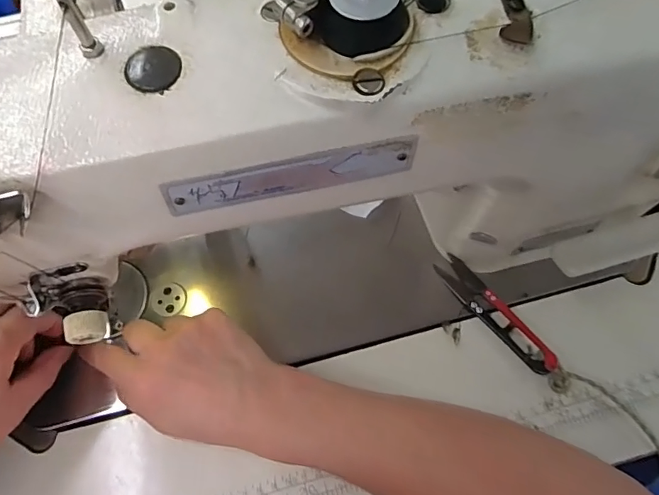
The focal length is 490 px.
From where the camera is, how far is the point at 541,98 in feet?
0.662

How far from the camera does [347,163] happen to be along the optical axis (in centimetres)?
20.6

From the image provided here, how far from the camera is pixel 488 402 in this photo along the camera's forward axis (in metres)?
0.353

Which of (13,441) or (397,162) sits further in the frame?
(13,441)

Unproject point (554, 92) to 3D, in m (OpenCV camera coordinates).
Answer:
(0.090, -0.062, 0.202)

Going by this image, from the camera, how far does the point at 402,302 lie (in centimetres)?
37.9

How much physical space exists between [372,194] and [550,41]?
3.73 inches

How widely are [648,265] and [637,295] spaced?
33mm

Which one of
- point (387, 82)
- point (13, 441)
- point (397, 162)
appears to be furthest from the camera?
point (13, 441)

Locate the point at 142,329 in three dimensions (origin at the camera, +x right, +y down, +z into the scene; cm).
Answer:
(-12.7, 5.5, 32.8)

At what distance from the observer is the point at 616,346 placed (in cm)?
41.8

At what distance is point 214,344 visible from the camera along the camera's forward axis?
1.031 ft

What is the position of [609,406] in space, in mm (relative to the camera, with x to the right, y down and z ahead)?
(191, 109, 357)

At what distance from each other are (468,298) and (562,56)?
0.217 metres

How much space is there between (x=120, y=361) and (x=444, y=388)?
221 millimetres

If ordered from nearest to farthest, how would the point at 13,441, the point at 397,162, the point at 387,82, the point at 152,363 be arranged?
the point at 387,82 < the point at 397,162 < the point at 152,363 < the point at 13,441

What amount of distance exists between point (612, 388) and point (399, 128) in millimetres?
273

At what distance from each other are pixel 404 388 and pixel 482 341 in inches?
2.60

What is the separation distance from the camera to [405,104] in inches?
7.47

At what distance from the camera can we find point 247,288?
381 mm

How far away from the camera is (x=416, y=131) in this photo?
0.656 feet

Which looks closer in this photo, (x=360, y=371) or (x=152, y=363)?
(x=152, y=363)

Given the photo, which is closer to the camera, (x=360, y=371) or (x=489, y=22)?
(x=489, y=22)
